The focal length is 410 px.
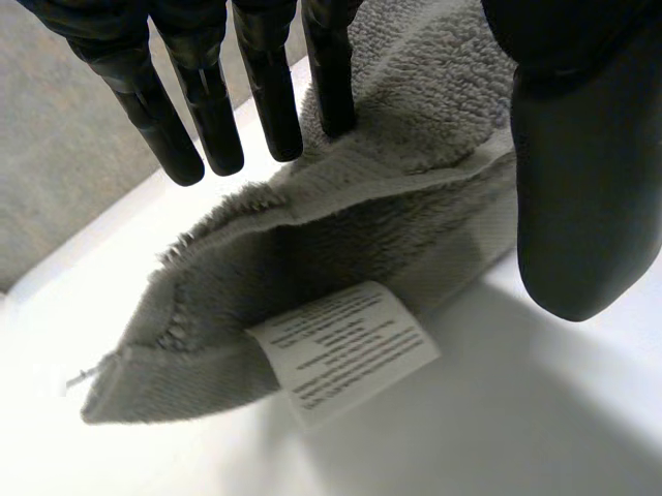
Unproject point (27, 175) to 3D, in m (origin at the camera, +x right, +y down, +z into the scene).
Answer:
(-0.422, -0.106, 0.558)

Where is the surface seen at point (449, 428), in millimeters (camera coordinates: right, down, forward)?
(52, 78, 179)

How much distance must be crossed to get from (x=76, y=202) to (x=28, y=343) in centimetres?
24.8

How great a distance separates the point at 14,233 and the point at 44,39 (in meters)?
0.267

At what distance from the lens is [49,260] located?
58.0cm

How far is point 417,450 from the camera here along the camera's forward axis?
0.179 metres

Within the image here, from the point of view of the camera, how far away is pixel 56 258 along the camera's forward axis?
57.3 centimetres

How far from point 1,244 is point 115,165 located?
0.192 metres

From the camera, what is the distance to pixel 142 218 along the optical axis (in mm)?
511

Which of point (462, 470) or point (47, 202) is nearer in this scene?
point (462, 470)

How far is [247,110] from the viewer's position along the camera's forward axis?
60.5 centimetres

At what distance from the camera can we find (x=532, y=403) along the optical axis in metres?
0.171

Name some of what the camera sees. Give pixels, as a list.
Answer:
- white care label (341, 354)

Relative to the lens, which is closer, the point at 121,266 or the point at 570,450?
the point at 570,450

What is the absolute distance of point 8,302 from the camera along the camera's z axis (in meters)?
0.533

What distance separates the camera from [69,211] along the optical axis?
0.596 meters

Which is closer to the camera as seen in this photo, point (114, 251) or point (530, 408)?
point (530, 408)

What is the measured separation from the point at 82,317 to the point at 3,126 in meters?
0.313
